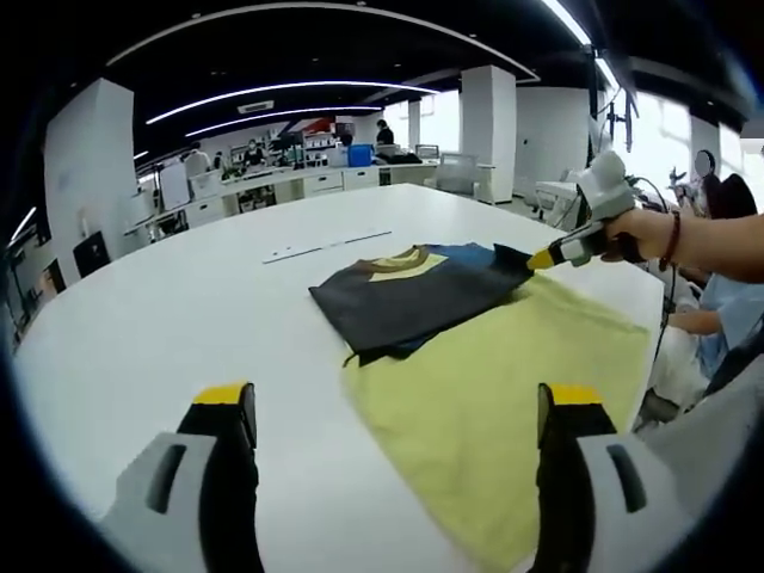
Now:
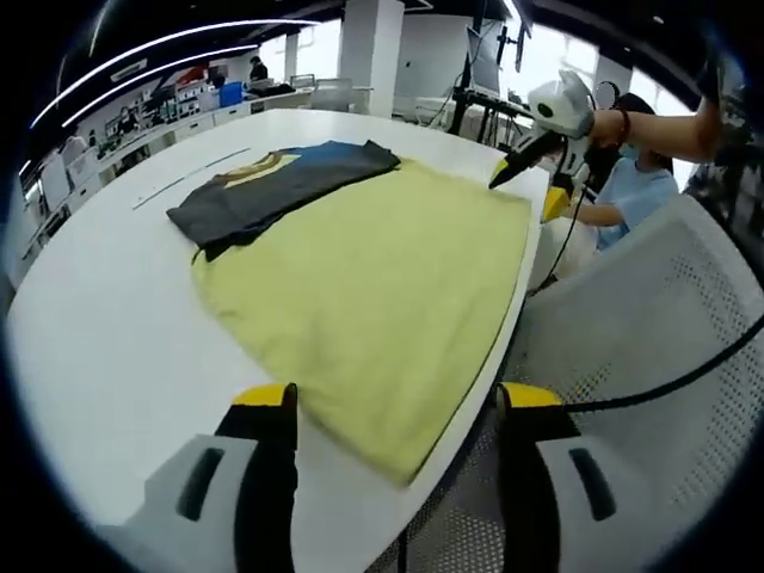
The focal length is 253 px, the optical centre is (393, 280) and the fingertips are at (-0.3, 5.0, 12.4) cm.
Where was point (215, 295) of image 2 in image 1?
[368, 405]
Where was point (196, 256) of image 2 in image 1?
[349, 359]
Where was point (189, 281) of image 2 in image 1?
[340, 385]
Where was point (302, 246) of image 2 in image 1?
[455, 375]
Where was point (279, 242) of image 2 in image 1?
[432, 363]
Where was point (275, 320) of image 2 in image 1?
[427, 446]
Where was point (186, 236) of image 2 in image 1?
[334, 328]
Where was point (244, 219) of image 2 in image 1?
[397, 330]
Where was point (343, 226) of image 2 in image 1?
[493, 358]
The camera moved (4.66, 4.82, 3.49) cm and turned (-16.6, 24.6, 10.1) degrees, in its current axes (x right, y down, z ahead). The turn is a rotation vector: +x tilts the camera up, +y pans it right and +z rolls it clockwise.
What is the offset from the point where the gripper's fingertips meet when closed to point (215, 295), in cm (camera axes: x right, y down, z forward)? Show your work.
Same point in image 1: (368, 405)
Lens distortion: too large to triangulate
Estimated depth ~ 16.2 cm
Right of the camera ~ -13.9 cm
Down from the camera ~ 1.1 cm
From the fingertips = (right, down, depth) - fingertips = (-13.9, 1.1, 16.2) - (-0.3, 5.0, 12.4) = (-13.6, -3.9, 3.8) cm
Would the fingertips close on that exact spot? no
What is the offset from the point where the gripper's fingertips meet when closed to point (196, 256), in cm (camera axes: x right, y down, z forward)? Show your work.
Same point in image 1: (349, 359)
Lens distortion: too large to triangulate
Estimated depth ~ 18.1 cm
Right of the camera ~ -18.3 cm
Down from the camera ~ -2.3 cm
From the fingertips = (right, down, depth) - fingertips = (-18.3, -2.3, 18.1) - (-0.3, 5.0, 12.4) = (-18.0, -7.3, 5.7) cm
Would the fingertips close on that exact spot? no
